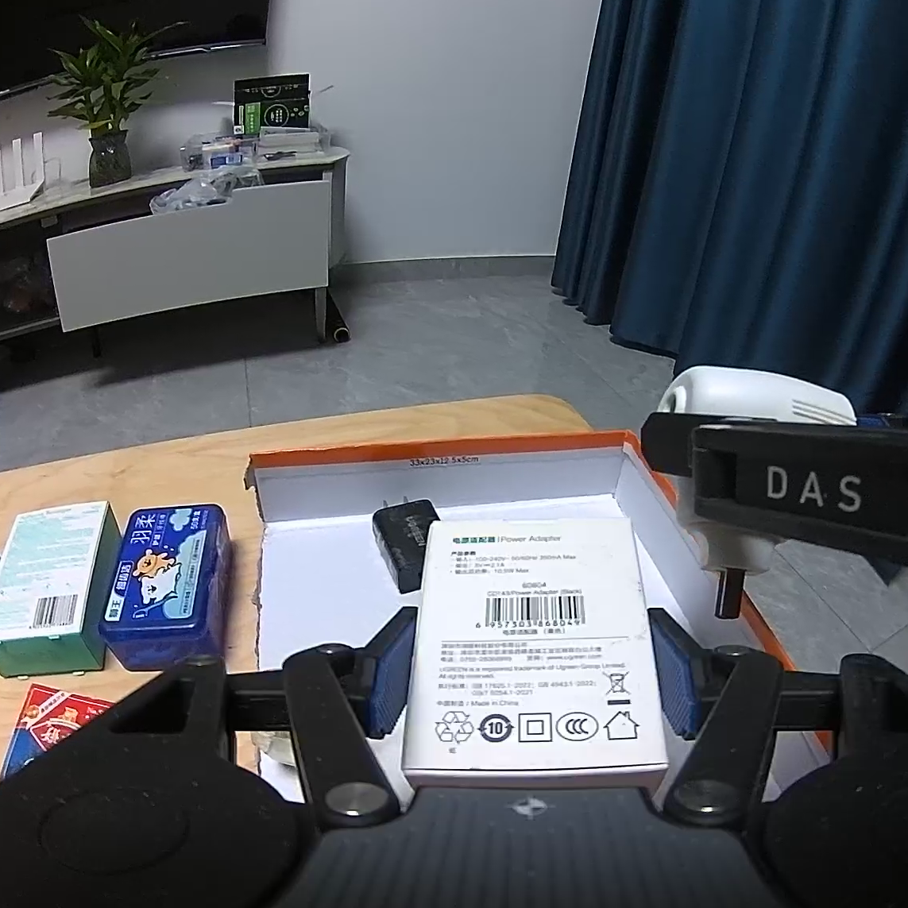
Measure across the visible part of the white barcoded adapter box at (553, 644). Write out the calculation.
True span ≈ 5.4 cm
Endpoints: (414, 644), (652, 645)
Apparent span = √((652 − 414)² + (645 − 644)²) = 238 px
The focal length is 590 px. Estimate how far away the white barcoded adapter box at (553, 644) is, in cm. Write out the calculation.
Depth = focal length × true span / apparent span = 590 × 5.4 / 238 = 13.4 cm
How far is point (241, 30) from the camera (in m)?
0.989
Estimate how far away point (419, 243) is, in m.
1.666
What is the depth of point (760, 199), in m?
1.087
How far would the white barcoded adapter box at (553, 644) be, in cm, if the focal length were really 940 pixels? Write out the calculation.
Depth = focal length × true span / apparent span = 940 × 5.4 / 238 = 21.3 cm
